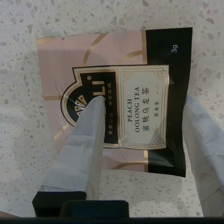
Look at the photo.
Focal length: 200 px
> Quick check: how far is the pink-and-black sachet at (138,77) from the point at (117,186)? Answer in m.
About 0.077m.
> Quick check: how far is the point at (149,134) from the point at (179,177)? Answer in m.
About 0.036m.
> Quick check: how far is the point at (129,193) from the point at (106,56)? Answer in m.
About 0.095m.
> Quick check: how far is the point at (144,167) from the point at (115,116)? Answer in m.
About 0.038m.
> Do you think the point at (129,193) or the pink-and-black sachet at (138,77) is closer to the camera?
The pink-and-black sachet at (138,77).
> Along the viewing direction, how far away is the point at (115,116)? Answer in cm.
About 13.1cm.
